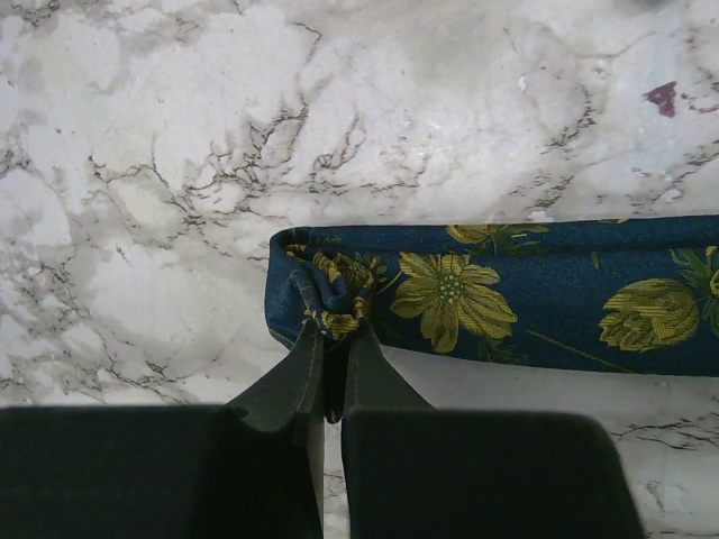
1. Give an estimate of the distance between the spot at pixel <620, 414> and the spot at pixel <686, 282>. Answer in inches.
1.9 in
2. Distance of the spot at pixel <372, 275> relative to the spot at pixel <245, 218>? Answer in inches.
3.1 in
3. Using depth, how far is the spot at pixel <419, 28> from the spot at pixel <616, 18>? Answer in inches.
2.3 in
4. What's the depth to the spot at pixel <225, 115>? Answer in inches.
7.6 in
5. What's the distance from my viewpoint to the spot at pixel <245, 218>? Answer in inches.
7.8 in
